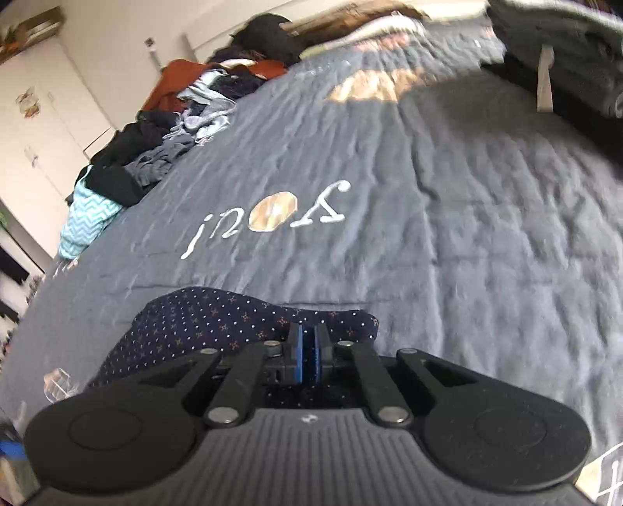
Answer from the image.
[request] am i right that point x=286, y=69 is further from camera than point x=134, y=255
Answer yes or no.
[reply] yes
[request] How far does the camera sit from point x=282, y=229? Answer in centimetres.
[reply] 27.5
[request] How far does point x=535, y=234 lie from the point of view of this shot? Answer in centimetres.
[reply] 16.3
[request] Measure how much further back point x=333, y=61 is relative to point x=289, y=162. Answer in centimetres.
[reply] 37.0
